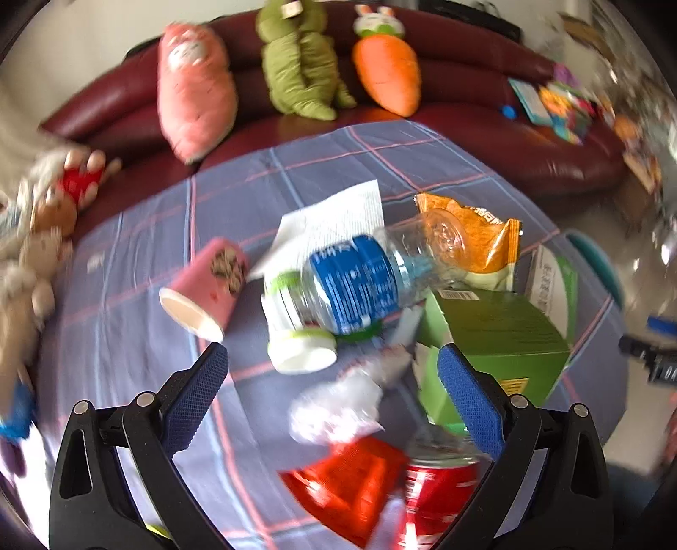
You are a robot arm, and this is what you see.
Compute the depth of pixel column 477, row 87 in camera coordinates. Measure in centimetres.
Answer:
85.1 centimetres
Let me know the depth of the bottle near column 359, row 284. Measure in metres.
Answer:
0.163 metres
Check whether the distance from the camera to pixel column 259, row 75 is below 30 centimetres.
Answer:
no
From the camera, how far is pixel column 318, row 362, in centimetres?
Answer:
20.9 centimetres
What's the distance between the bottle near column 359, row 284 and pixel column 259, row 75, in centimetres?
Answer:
89.8 centimetres
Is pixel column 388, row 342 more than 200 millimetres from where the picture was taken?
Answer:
yes
